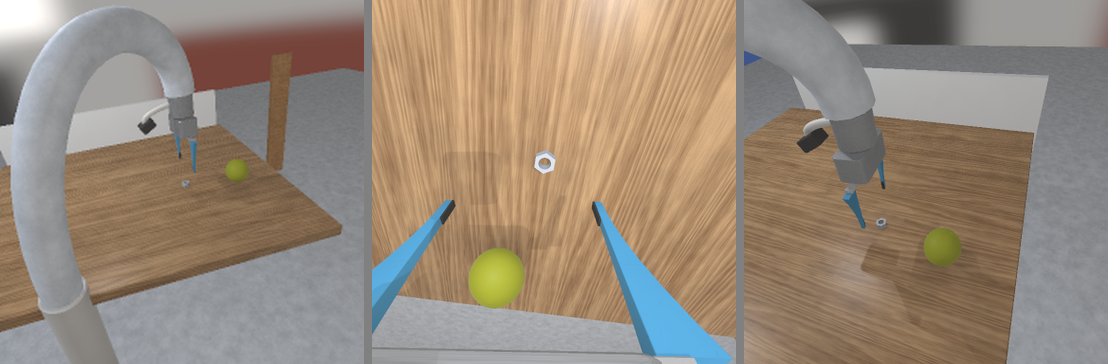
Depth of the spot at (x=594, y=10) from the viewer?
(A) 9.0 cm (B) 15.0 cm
(B)
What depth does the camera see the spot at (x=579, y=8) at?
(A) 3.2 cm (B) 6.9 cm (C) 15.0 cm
(C)
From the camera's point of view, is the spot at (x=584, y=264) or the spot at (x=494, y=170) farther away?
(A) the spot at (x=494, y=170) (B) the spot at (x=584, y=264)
(B)
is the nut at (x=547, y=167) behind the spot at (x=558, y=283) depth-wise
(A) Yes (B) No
(B)
